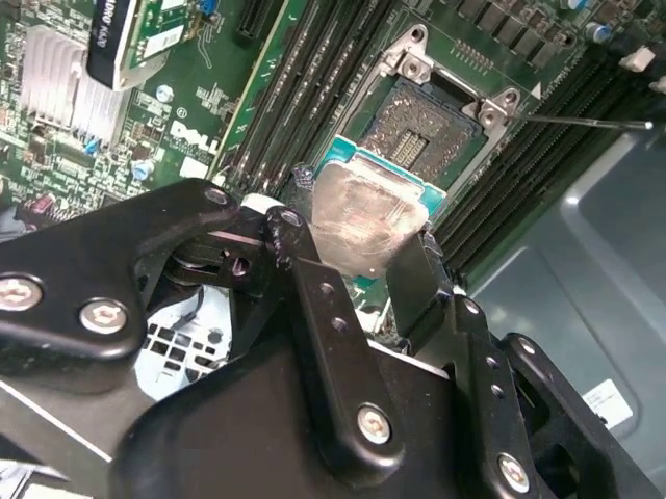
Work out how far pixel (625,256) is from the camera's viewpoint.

around 186 mm

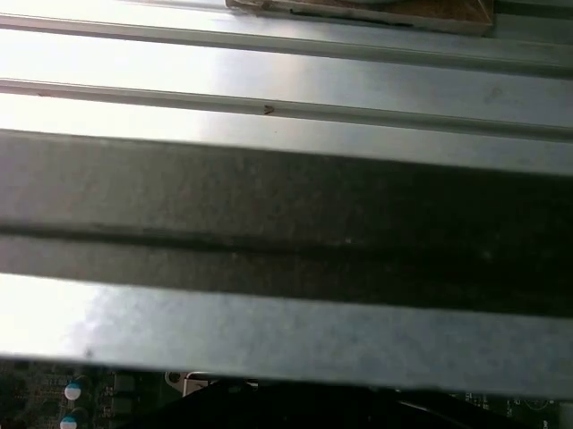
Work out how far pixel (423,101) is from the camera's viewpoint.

around 211 mm

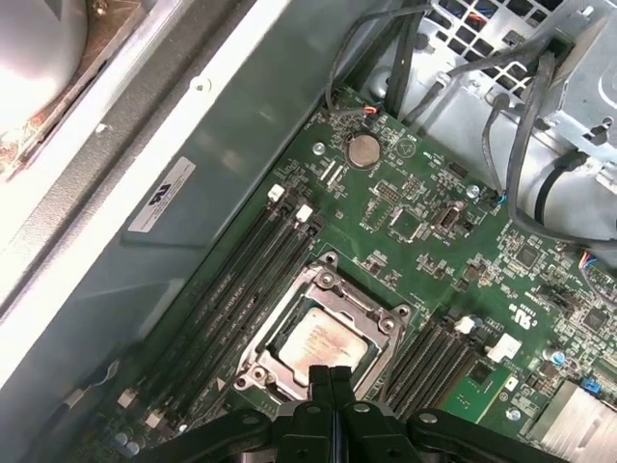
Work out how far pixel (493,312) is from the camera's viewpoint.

around 239 mm

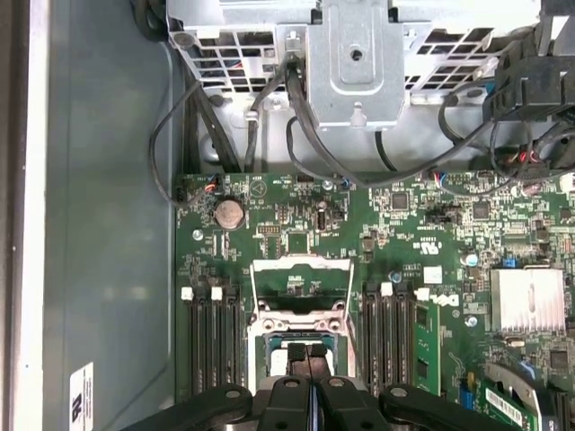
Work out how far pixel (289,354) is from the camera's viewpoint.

around 143 mm

